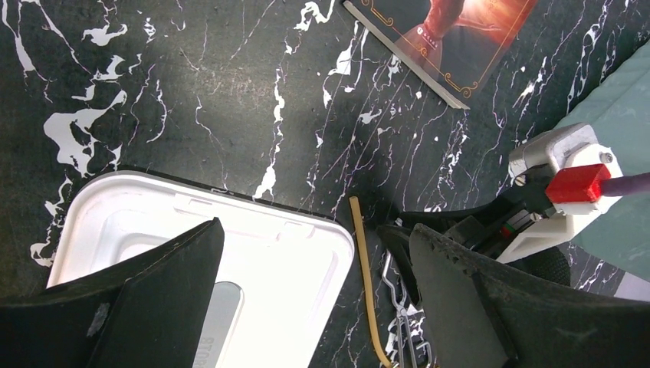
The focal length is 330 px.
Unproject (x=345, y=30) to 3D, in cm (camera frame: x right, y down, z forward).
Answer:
(2.0, -11.7, 24.7)

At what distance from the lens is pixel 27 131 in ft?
0.61

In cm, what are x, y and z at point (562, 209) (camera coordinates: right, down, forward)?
(12.4, 1.1, 16.7)

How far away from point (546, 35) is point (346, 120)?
24.5 cm

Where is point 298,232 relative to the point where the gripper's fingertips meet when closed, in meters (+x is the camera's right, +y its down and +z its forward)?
(-0.014, 0.019, 0.117)

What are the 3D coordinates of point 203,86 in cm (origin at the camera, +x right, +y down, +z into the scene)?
(-7.6, -6.6, 21.7)

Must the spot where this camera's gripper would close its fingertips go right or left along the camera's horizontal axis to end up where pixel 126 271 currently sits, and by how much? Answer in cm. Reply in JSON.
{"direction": "left", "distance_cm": 5.0}

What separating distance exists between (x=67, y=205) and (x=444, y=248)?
220 mm

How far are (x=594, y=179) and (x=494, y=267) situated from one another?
107 millimetres

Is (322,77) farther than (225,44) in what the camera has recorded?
Yes

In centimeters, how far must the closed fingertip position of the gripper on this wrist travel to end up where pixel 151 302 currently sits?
7.6

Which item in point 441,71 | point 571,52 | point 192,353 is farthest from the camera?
point 571,52

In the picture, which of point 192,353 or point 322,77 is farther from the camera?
point 322,77

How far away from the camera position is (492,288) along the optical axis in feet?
0.26

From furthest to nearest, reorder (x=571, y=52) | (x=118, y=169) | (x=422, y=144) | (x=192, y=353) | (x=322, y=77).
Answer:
(x=571, y=52), (x=422, y=144), (x=322, y=77), (x=118, y=169), (x=192, y=353)

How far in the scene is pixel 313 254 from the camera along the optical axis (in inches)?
11.00

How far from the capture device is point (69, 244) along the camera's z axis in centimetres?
19.9

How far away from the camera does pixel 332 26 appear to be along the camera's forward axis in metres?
0.24

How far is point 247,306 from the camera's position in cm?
26.6

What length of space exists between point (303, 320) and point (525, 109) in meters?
0.32

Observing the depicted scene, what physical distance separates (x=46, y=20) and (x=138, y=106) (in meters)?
0.06

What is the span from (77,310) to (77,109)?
177 millimetres

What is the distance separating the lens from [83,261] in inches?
8.04

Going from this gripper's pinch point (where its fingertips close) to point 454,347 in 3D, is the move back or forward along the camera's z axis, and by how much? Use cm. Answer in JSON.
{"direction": "back", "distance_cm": 5.0}

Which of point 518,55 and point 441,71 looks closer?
point 441,71

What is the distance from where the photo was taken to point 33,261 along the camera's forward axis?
205mm

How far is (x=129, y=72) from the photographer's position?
19.8 cm
